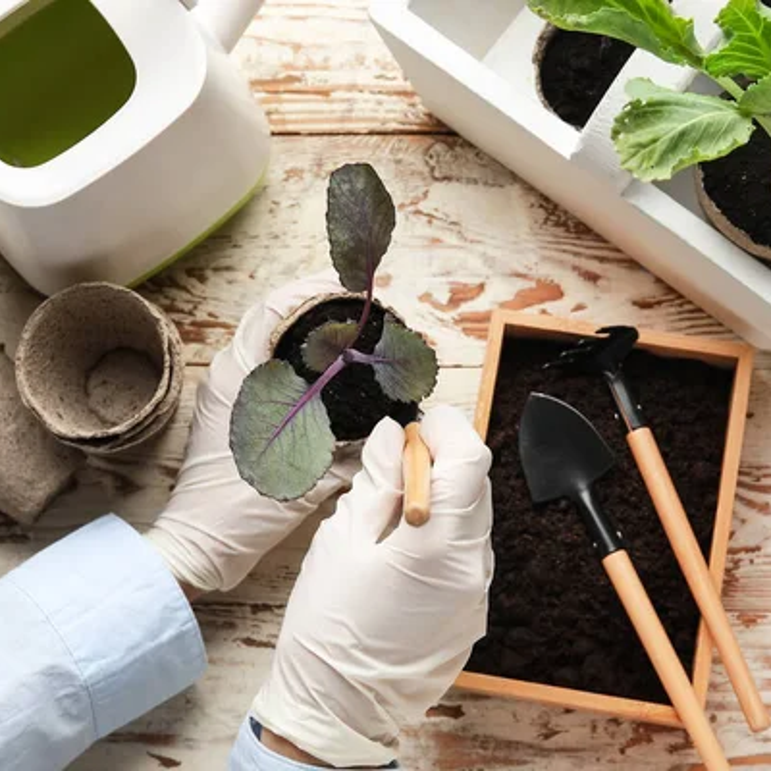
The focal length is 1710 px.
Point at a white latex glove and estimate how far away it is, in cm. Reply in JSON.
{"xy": [212, 478], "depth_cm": 84.0}
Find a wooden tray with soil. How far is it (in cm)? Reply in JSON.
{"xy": [554, 546], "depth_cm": 82.7}
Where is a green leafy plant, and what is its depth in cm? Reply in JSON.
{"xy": [297, 403], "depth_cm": 73.5}
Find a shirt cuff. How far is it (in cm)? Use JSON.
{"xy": [116, 619], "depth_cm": 80.8}
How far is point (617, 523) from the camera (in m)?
0.829
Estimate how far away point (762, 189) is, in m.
0.782
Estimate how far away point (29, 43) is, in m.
0.807
